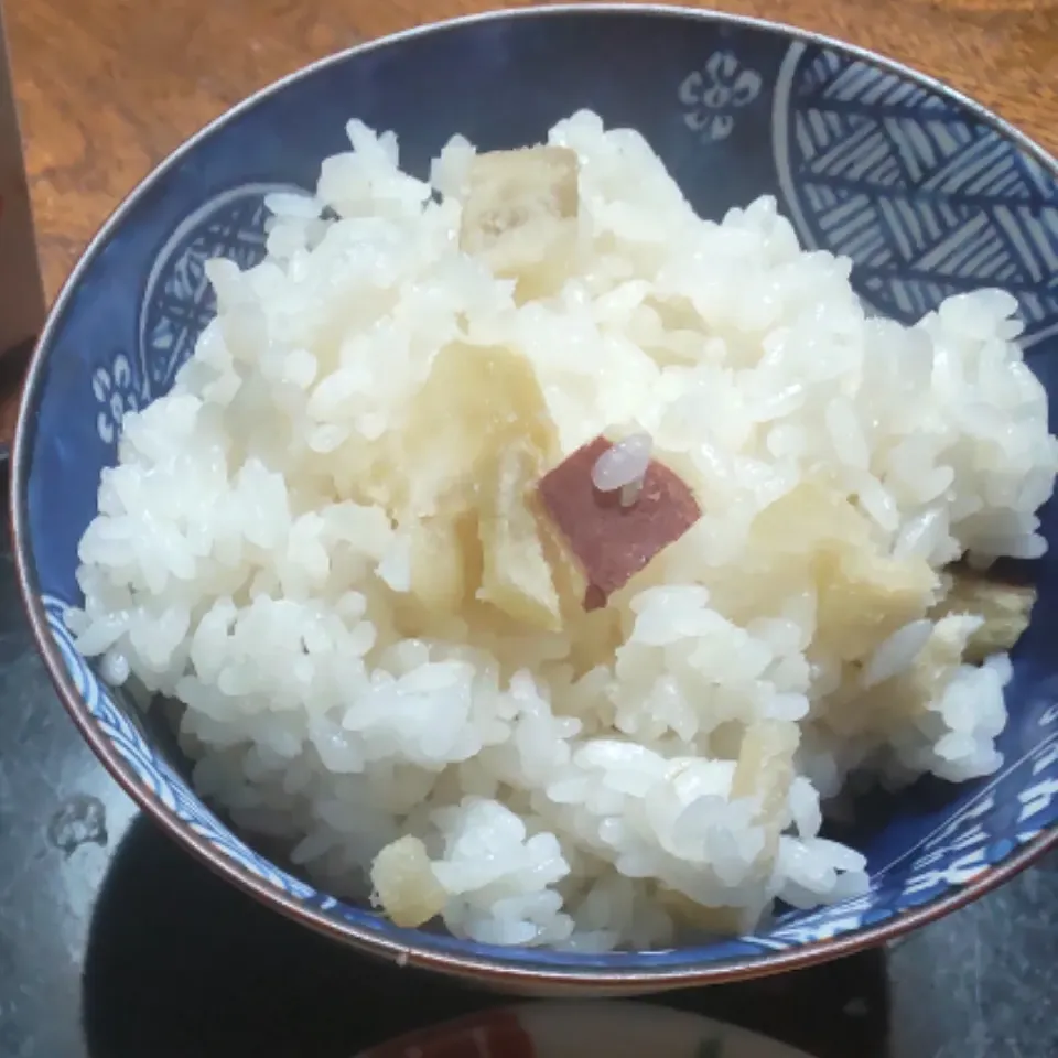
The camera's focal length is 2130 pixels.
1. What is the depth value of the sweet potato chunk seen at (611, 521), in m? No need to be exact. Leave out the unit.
0.22
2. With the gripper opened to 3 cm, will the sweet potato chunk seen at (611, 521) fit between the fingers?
Yes.
